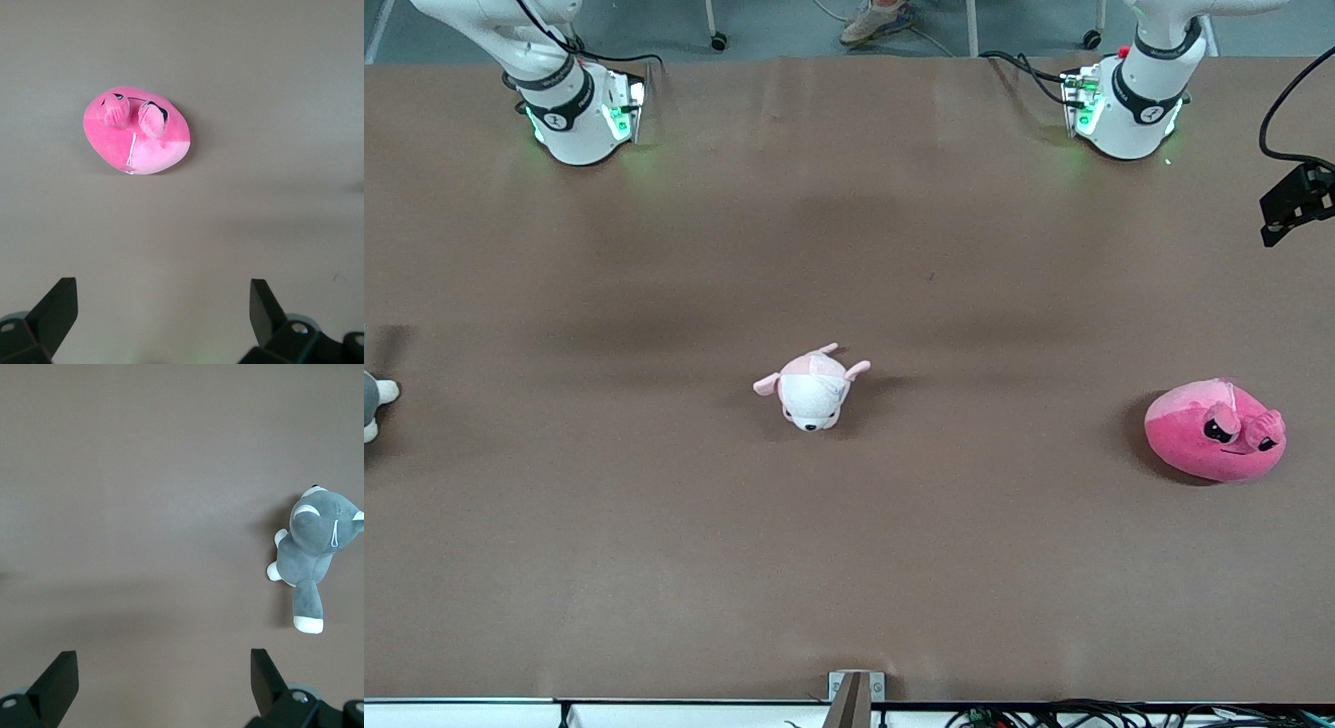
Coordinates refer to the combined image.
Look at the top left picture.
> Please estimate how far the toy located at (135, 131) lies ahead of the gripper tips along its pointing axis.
30.6 centimetres
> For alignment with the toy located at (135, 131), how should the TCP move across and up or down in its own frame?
left 6.2 centimetres / up 12.0 centimetres
